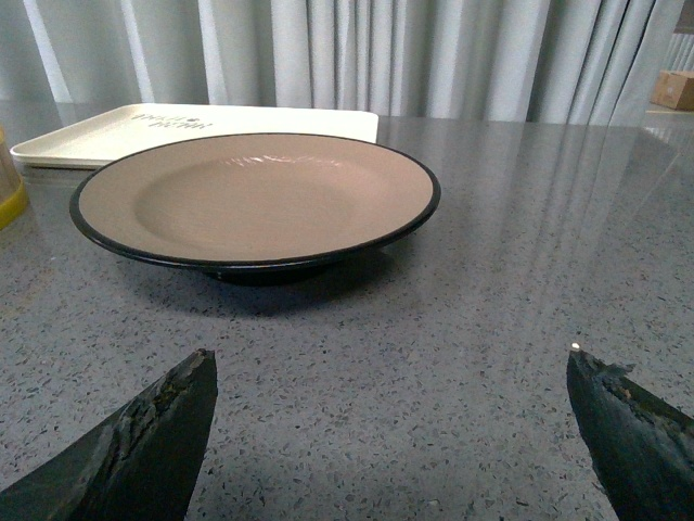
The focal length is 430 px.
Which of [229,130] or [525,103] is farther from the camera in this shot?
[525,103]

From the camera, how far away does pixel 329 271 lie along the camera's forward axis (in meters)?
0.278

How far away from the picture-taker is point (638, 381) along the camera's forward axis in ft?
0.655

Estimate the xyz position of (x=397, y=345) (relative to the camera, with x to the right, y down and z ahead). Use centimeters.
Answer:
(2.5, 4.0, 21.8)

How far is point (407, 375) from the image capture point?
0.200m

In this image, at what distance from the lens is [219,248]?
0.265 meters

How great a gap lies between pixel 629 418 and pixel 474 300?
176 mm

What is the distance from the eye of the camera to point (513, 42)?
63.6 centimetres

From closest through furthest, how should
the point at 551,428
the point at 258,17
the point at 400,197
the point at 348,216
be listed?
the point at 551,428 < the point at 400,197 < the point at 348,216 < the point at 258,17

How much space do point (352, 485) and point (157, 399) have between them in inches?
3.90

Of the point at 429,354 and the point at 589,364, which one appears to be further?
the point at 429,354

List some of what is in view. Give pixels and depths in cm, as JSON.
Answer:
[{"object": "tray", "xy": [195, 118], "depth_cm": 65.4}, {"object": "plate", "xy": [255, 195], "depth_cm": 32.6}]

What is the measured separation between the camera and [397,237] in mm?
216

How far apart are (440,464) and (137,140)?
1.767 ft

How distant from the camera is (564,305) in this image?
252 millimetres

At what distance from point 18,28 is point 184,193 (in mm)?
668

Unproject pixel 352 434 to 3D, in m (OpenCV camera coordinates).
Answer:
(0.002, 0.067, 0.171)

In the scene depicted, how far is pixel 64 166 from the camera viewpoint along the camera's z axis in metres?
0.443
